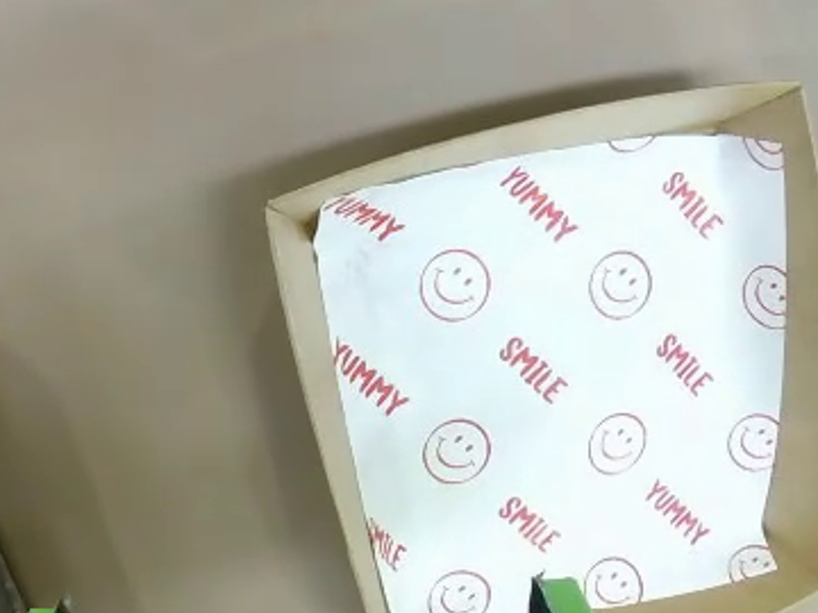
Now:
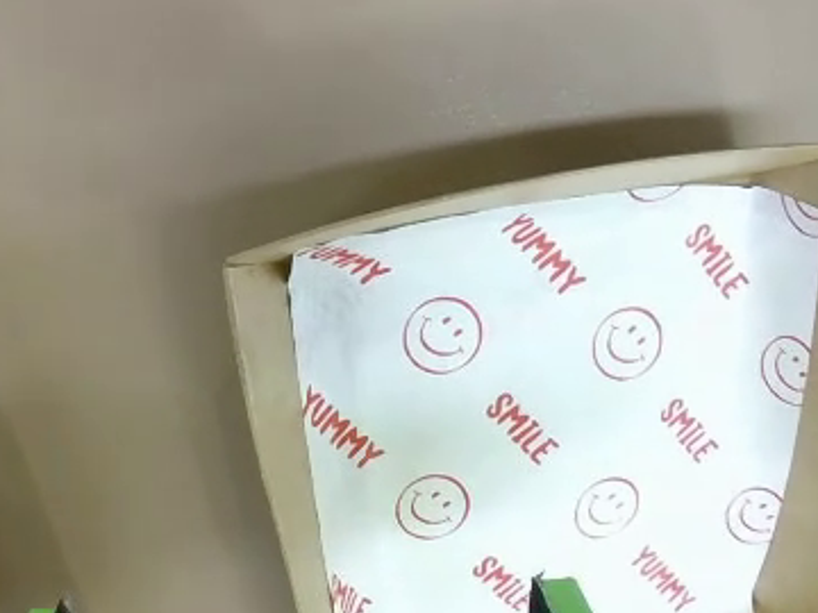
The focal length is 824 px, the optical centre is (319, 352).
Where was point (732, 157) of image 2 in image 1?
[695, 100]
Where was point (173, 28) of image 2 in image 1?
[199, 24]
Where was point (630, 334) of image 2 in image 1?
[622, 276]
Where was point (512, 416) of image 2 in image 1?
[523, 358]
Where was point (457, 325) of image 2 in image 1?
[467, 275]
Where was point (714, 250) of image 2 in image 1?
[689, 195]
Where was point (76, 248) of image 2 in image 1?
[118, 225]
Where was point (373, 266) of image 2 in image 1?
[389, 223]
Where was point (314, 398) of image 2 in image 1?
[343, 349]
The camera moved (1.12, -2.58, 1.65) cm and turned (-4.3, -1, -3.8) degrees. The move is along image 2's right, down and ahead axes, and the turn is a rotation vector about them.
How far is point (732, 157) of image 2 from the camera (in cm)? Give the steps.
Same point in image 1: (695, 100)
Lens distortion: too large to triangulate
Depth by eye ~ 15.4 cm
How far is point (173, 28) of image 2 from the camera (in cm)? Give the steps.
Same point in image 1: (199, 24)
Lens distortion: too large to triangulate
Depth by eye ~ 16.3 cm
